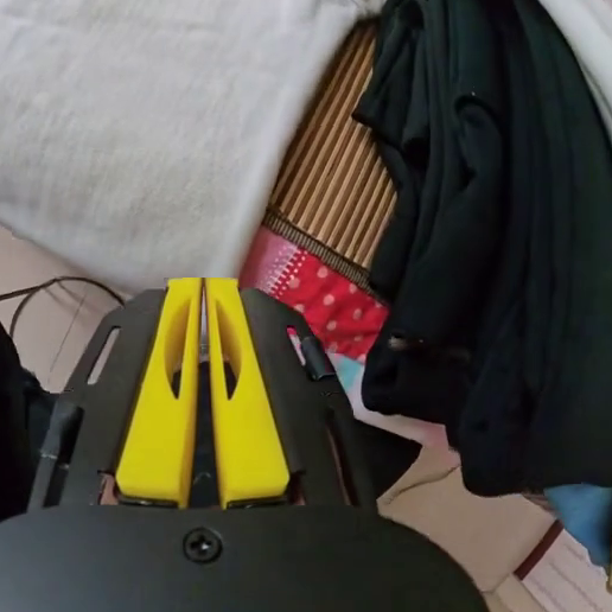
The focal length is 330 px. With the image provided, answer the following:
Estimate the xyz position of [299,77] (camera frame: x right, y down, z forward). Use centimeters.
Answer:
(0.7, -18.7, 24.1)

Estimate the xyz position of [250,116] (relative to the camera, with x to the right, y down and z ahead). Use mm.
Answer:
(-36, -150, 237)

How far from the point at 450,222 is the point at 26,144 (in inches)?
13.00

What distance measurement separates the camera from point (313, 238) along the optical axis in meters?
0.275

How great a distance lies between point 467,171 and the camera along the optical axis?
0.204 metres

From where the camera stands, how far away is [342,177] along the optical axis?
10.87 inches

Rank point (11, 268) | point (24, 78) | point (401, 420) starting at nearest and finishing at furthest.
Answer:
point (24, 78) → point (401, 420) → point (11, 268)

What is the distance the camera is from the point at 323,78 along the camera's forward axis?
25.4 cm

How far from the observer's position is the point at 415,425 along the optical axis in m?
0.330

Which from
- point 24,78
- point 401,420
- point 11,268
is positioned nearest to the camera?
point 24,78

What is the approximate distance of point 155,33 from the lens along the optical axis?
205mm

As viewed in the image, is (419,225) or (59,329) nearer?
(419,225)

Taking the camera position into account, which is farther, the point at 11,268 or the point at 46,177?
the point at 11,268

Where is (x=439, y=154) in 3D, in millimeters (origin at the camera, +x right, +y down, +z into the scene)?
(106, -107, 232)

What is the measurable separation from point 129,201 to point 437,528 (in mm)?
1955

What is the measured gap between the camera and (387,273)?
27.7cm

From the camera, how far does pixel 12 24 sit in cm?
15.2

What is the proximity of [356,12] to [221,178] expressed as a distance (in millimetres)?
217

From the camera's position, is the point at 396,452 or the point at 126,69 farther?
the point at 396,452

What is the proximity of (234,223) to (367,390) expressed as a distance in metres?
0.174

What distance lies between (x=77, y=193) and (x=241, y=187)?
137 mm

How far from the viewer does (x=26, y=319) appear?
0.862 meters

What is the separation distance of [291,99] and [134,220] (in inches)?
6.38
